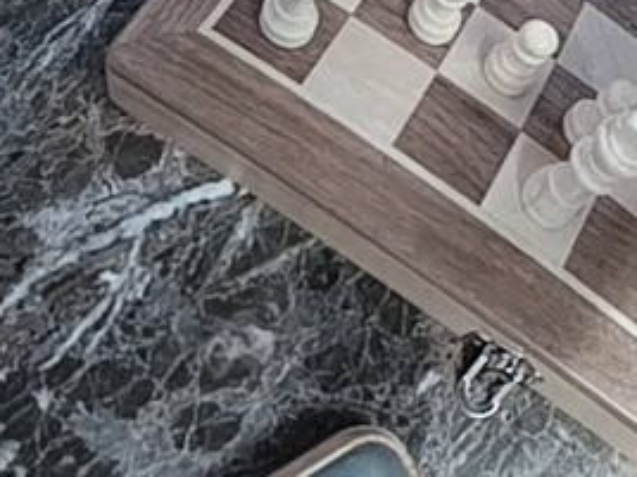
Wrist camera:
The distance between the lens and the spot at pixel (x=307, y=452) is 225mm.
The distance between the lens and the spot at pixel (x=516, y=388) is 247mm.
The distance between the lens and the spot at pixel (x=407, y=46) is 242mm.
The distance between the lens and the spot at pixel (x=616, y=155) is 192mm.
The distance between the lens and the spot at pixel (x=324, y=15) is 239mm.
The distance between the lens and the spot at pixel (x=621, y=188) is 245mm.
